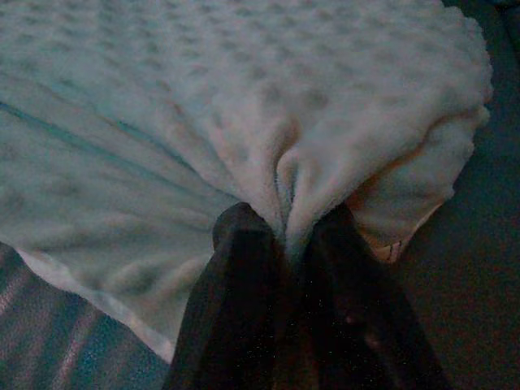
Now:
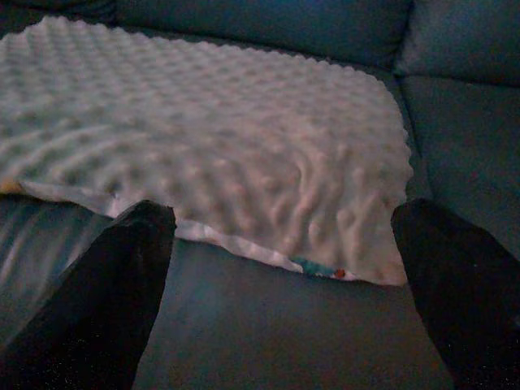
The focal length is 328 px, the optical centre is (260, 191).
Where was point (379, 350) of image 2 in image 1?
out of view
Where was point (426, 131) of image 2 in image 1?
out of view
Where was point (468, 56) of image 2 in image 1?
out of view
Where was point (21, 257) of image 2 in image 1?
out of view
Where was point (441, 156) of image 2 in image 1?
out of view
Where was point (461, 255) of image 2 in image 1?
on the gripper
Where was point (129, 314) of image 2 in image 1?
on the gripper
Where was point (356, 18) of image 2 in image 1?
out of view
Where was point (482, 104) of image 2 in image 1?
out of view
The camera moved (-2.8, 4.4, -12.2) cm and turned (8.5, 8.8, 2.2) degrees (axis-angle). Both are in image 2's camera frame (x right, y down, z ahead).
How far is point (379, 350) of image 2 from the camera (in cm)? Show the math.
Match in image 1: out of view, so can't triangulate
Depth ≈ 18.2 cm
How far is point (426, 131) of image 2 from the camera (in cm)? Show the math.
Match in image 1: out of view, so can't triangulate
Depth ≈ 38.2 cm
